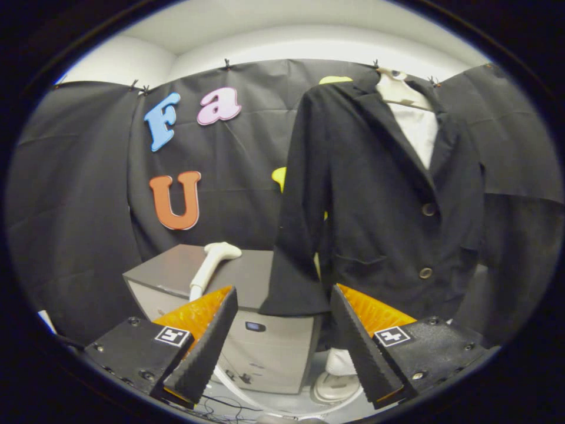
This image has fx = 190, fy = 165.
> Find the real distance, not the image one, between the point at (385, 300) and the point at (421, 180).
Measured in 3D, the distance from the point at (385, 300) to the point at (421, 180) is 23.5 centimetres.
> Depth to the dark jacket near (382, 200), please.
As far as I can tell, the dark jacket near (382, 200) is 26.2 centimetres from the camera.
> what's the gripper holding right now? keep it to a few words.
nothing, it's empty
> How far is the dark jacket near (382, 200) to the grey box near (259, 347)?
The Euclidean distance from the dark jacket near (382, 200) to the grey box near (259, 347) measures 44.6 centimetres.
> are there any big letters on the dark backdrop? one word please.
yes
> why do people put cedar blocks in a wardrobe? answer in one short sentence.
the smell of cedar helps keep moths away from clothes.
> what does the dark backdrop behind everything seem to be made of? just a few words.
black fabric
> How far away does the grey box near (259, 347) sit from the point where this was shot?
The depth of the grey box near (259, 347) is 33.1 centimetres.
